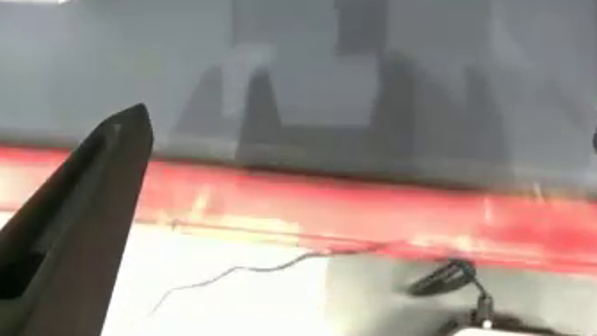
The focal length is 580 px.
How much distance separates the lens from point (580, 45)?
0.795 feet

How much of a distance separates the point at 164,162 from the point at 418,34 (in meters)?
0.120

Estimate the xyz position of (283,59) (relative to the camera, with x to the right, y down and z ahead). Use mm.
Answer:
(-6, -46, 246)

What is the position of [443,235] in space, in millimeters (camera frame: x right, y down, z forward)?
(60, 28, 241)

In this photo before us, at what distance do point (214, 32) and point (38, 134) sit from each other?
84mm

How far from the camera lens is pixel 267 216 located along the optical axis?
0.251 metres

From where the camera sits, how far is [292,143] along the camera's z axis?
0.793ft

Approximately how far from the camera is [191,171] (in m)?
0.245

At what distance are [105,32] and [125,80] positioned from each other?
0.023m

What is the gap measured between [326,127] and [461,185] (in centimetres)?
6.0

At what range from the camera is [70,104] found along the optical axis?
0.814 ft

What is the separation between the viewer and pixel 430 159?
238 millimetres

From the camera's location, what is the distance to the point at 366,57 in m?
0.245

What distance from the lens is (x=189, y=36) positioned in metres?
0.250

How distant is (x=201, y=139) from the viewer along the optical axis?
0.243m

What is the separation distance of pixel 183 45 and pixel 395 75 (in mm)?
90

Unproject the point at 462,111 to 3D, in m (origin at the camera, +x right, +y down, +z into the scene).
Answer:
(0.069, -0.024, 0.240)

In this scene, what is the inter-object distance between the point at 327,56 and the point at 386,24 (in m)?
0.029
